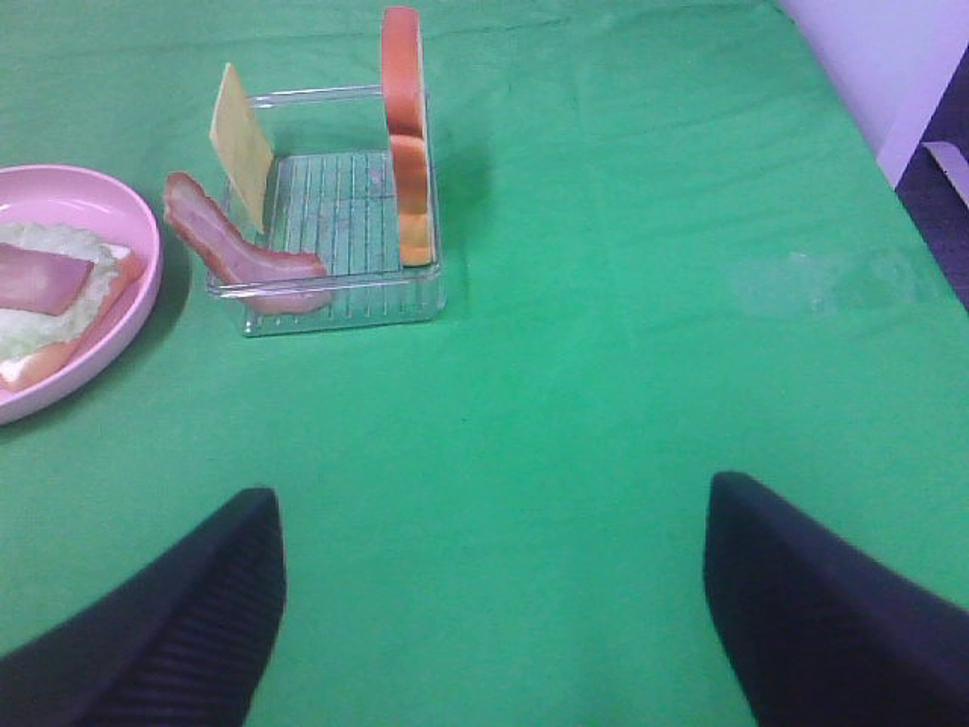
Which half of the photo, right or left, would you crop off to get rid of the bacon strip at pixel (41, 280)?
left
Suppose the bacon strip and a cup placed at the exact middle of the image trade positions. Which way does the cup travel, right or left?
left
